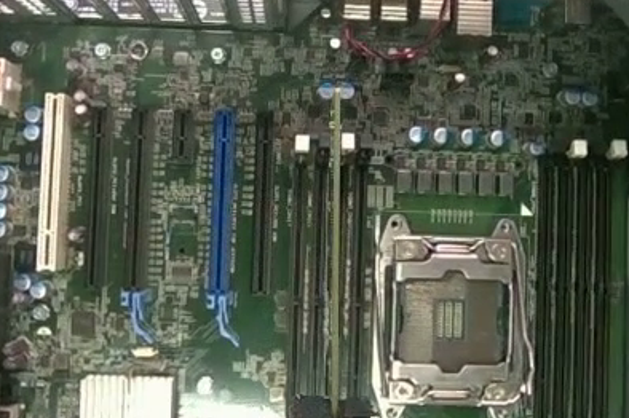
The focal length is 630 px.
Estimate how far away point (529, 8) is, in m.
0.31
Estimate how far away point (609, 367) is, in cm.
31.5
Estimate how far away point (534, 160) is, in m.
0.32
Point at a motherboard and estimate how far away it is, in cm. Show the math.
Position in the image: (170, 224)
Opposite edges: (15, 279), (624, 254)
Span in the image = sqrt((624 - 15)^2 + (279 - 254)^2) = 610 px
Physical span: about 30.4 cm
Distance from the camera = focal length * physical span / span in the image = 630 * 30.4 / 610 = 31.4 cm
